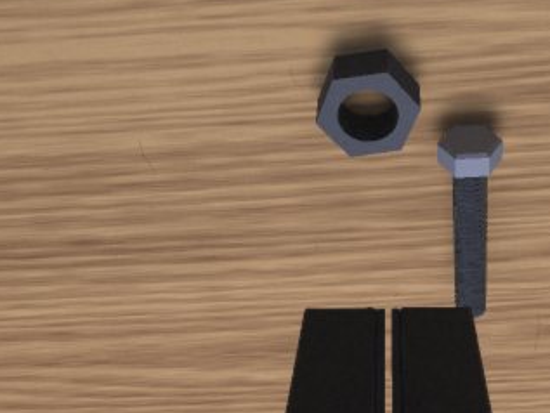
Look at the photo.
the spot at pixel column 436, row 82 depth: 19.0 centimetres
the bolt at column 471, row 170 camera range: 18.8 centimetres
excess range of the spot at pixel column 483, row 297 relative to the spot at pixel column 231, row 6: 3.3 centimetres
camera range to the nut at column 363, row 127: 19.3 centimetres
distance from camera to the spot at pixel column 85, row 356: 25.3 centimetres
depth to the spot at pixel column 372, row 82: 17.9 centimetres
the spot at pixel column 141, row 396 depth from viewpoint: 26.2 centimetres
